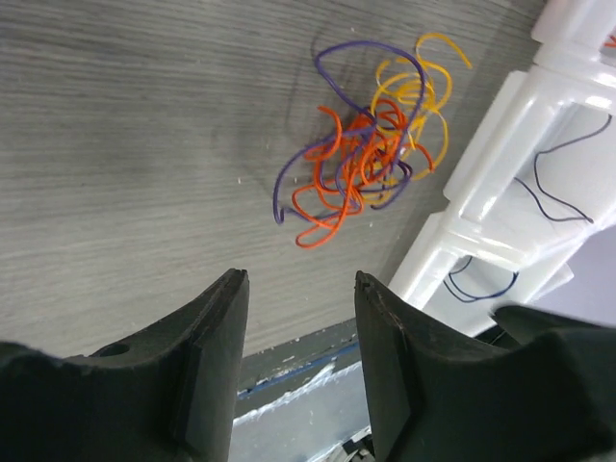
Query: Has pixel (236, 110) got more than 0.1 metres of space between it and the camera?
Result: Yes
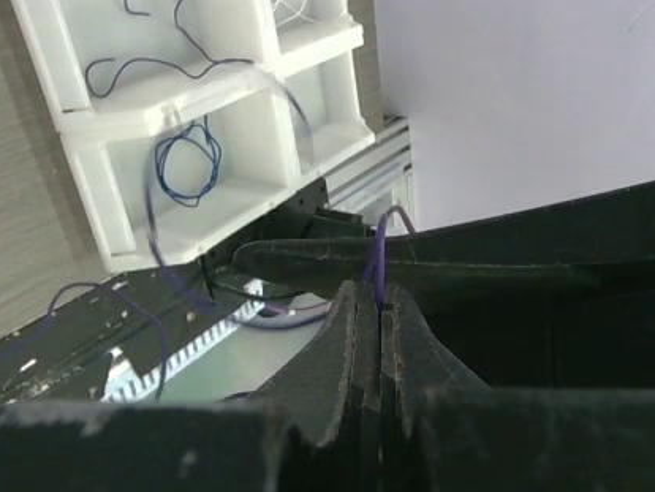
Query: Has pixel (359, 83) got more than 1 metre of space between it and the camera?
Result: No
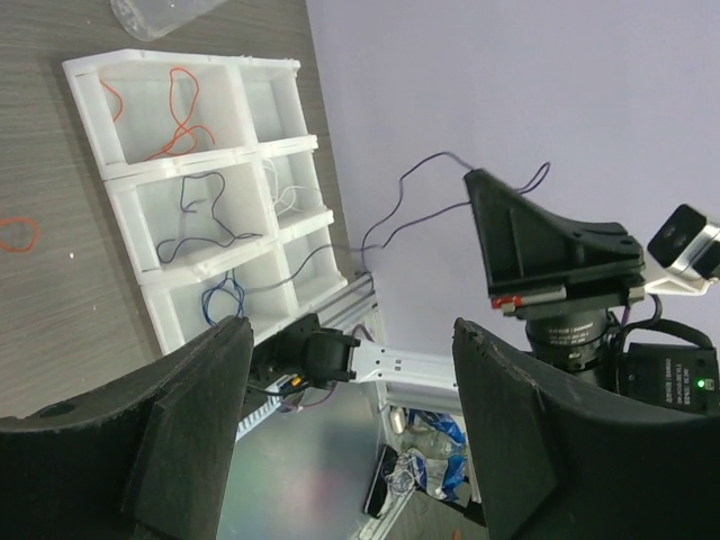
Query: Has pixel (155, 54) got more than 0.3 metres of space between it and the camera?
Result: Yes
